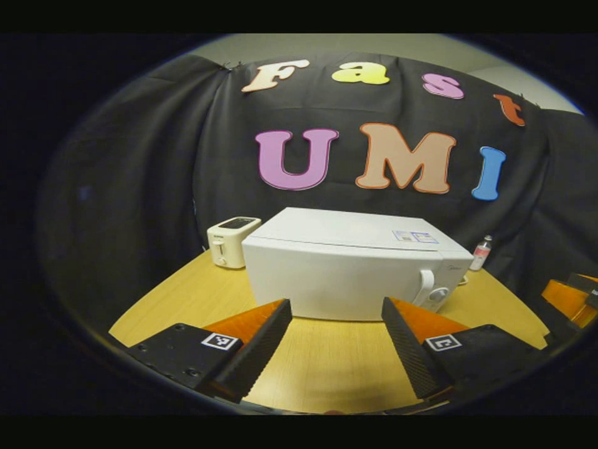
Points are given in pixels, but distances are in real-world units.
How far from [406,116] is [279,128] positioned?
0.461 m

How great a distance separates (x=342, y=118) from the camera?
59.0 cm

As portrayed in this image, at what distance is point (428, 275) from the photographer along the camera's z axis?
0.883ft

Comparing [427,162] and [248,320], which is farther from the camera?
[427,162]

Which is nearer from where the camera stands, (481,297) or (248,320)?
(248,320)

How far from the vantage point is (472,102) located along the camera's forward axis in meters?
0.387

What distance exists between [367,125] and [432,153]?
0.258 meters

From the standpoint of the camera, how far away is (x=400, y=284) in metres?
0.293

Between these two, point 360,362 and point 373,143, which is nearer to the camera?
point 360,362

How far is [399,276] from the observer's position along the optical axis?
286 millimetres

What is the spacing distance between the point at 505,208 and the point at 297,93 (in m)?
0.998

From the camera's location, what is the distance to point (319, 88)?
574 millimetres

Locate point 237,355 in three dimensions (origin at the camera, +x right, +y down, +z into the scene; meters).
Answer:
(-0.031, 0.064, 0.067)

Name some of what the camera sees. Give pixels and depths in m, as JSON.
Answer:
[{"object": "wooden table", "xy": [187, 300], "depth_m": 0.435}, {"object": "white toaster", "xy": [231, 241], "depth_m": 0.574}, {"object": "handle", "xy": [425, 285], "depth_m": 0.266}, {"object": "white microwave", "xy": [348, 275], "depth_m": 0.299}]

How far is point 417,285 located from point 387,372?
197mm

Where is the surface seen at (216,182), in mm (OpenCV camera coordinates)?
(-344, -192, 753)

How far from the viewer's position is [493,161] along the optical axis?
46.1 cm

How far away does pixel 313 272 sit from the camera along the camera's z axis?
1.011 ft
